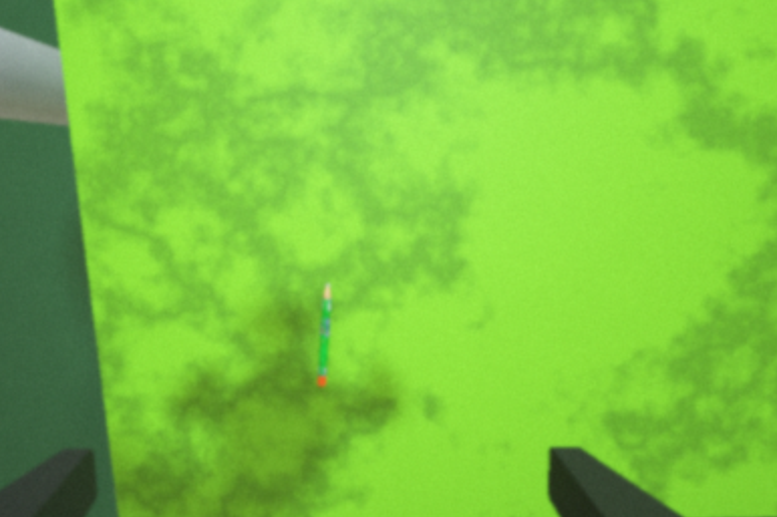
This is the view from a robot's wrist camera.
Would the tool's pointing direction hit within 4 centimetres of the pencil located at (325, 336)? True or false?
False
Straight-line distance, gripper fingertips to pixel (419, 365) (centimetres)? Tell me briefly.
Pixel (419, 365) sits 30 centimetres from the gripper's fingertips.
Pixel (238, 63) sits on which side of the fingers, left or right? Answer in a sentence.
Compared with the jaws, pixel (238, 63) is off to the left.
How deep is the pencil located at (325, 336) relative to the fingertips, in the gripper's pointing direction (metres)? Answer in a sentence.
The pencil located at (325, 336) lies ahead of the gripper tips, along the gripper axis, by 0.27 metres.
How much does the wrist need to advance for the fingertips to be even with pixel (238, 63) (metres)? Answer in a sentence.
The fingertips would come level with pixel (238, 63) after a forward move of 0.28 metres.
